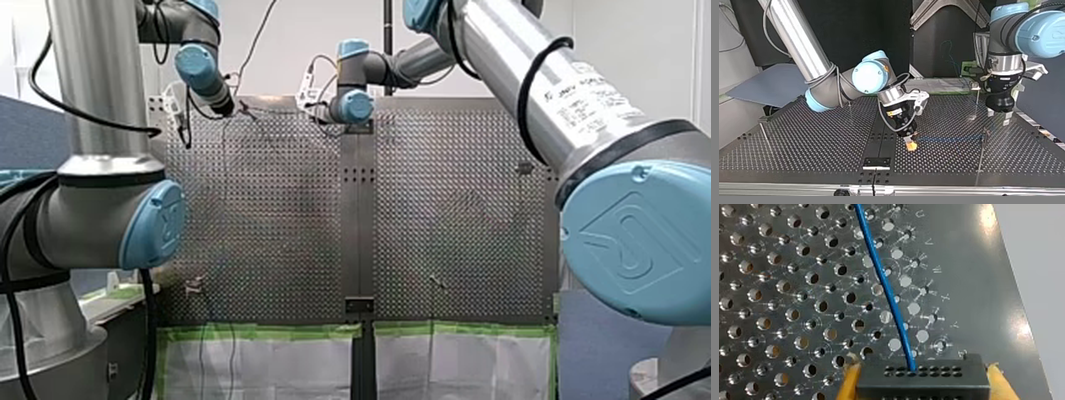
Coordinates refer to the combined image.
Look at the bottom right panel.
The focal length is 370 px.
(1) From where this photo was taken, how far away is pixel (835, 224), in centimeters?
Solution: 25.9
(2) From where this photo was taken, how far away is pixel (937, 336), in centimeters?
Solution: 24.9
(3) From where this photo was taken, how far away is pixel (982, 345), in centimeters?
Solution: 24.7
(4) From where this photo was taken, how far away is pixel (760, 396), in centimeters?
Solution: 25.2
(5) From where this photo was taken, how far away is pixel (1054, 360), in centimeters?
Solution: 25.4
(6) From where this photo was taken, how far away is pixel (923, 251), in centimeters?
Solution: 25.4
